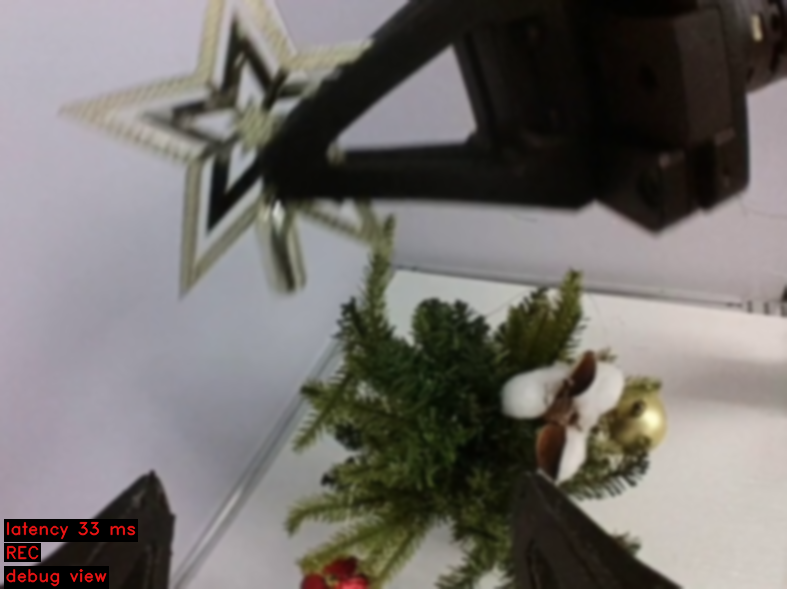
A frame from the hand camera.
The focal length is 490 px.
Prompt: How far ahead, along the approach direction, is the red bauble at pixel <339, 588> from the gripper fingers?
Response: Still 0.096 m.

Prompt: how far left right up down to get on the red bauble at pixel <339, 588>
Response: Move 0.003 m left and 0.240 m down.

